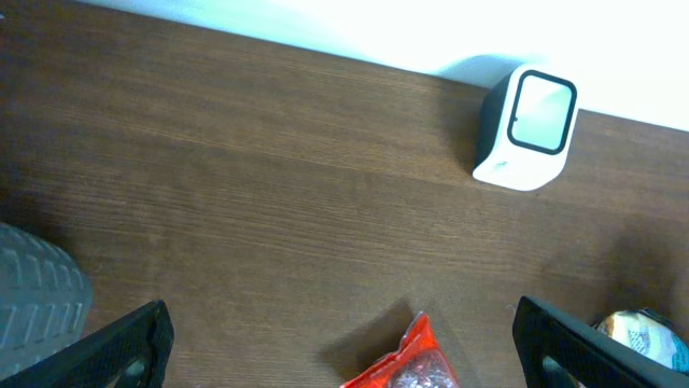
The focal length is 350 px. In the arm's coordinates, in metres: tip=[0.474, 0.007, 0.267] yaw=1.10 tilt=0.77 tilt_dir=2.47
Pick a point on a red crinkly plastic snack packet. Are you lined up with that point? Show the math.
Red crinkly plastic snack packet: pixel (412, 368)
Spot straight below the gripper: (292, 306)
Gap right in the image ~ 0.114 m
Gap up in the image ~ -0.055 m
Image right, in the arm's axes = (cos(yaw), sin(yaw)) = (cos(1.10), sin(1.10)) = (0.454, 0.891)
Image up, in the arm's axes = (-sin(yaw), cos(yaw)) = (-0.891, 0.454)
Move = gap right * image right + gap up * image up = 0.114 * (0.454, 0.891) + (-0.055) * (-0.891, 0.454) = (0.101, 0.077) m
Target = tip + move = (0.474, 0.007) + (0.101, 0.077) = (0.575, 0.084) m
Length of the move = sqrt(0.101**2 + 0.077**2) = 0.127 m
Lined up (within 0.02 m)? 0.127 >= 0.02, so no
